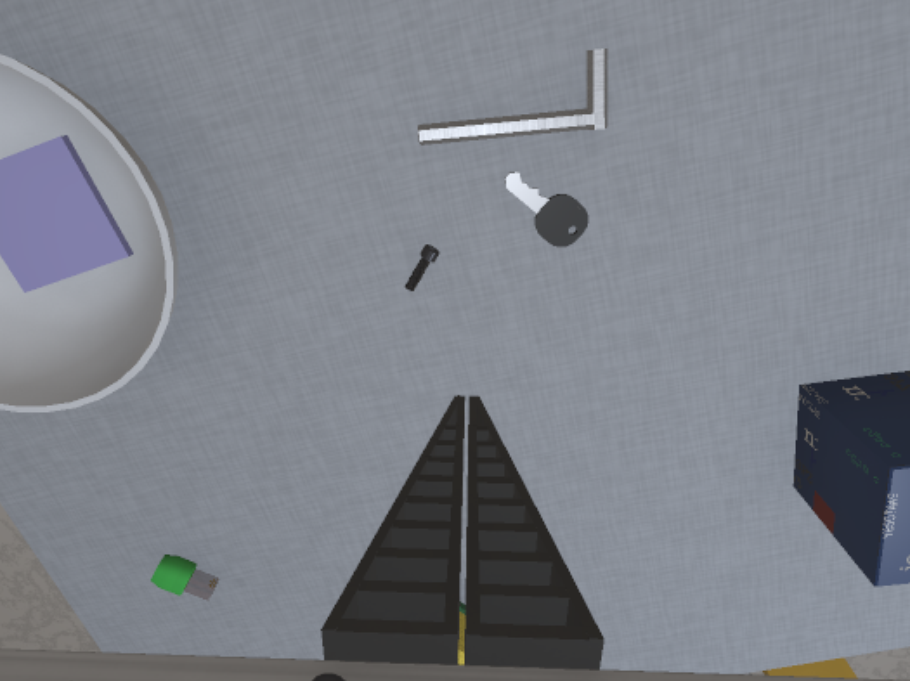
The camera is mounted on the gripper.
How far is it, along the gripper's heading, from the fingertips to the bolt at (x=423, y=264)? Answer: 11.0 cm
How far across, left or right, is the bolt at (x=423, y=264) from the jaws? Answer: 2.1 cm to the left
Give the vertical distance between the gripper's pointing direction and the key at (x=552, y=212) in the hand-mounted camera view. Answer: 2.7 cm up
